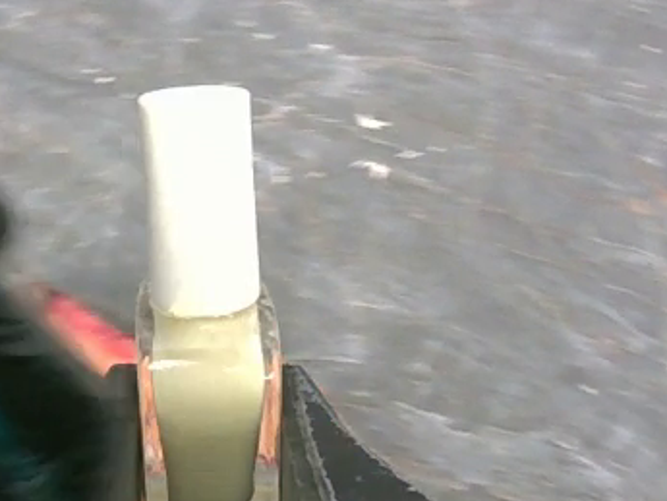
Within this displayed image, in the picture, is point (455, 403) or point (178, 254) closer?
point (178, 254)

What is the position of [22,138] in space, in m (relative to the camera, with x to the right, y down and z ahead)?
(-0.129, -0.047, 0.336)

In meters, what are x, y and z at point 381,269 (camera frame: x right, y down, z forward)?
(0.018, 0.008, 0.341)

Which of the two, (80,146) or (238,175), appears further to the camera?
(80,146)

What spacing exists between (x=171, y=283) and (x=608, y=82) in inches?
13.63

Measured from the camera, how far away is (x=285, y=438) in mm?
113

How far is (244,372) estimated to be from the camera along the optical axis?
0.113 meters

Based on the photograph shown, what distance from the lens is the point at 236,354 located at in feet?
0.371

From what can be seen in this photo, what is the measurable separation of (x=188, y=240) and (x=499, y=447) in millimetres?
228

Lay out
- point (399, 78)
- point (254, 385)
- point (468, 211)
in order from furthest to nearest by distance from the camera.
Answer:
1. point (399, 78)
2. point (468, 211)
3. point (254, 385)

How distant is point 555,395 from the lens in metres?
0.331

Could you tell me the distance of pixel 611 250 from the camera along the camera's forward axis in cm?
37.0

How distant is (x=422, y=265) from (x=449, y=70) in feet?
0.348

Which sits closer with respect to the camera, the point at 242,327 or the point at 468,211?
the point at 242,327

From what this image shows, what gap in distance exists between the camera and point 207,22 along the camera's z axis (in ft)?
1.267

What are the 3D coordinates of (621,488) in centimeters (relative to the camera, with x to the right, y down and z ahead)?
(10.5, 8.8, 31.8)

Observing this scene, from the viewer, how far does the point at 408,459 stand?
1.001 ft

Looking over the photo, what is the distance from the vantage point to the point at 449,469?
12.09 inches

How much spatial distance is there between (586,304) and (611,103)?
0.360 ft

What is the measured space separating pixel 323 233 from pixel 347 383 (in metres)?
0.065

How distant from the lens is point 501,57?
1.351ft

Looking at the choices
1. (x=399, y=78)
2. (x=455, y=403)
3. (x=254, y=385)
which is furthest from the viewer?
(x=399, y=78)

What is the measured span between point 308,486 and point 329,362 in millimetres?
224
